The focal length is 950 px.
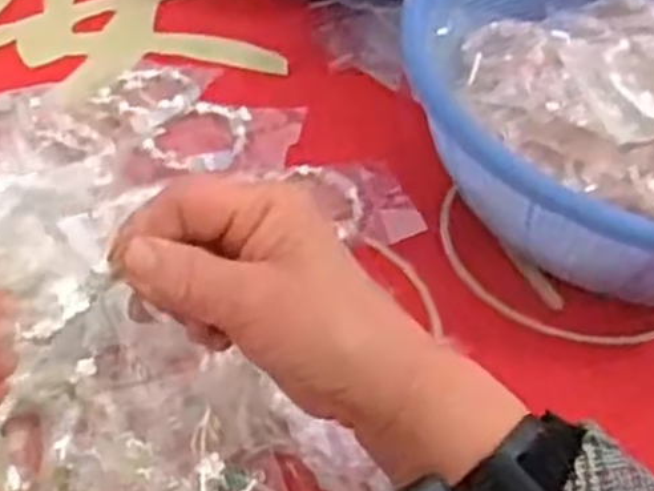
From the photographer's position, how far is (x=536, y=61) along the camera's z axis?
1.608ft

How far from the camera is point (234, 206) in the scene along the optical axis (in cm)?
33.8

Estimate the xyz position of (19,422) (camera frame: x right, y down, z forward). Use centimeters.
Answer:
(-12.6, 7.2, 38.2)

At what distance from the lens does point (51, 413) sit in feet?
1.265

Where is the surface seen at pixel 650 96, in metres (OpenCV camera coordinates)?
(0.153, -0.072, 0.472)

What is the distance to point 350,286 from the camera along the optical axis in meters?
0.327

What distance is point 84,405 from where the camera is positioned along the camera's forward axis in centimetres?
38.9

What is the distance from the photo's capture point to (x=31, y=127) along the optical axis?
0.490 meters

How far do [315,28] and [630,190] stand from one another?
236 mm

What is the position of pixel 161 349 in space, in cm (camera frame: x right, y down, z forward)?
(-7.3, 4.5, 41.2)

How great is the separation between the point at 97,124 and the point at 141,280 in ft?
0.678

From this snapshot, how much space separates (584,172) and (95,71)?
285 millimetres

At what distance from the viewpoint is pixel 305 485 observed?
0.390 m

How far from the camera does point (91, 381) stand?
0.397m

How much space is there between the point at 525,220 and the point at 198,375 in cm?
16.4

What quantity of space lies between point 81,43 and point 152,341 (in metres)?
0.253

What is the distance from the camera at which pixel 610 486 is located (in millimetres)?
324
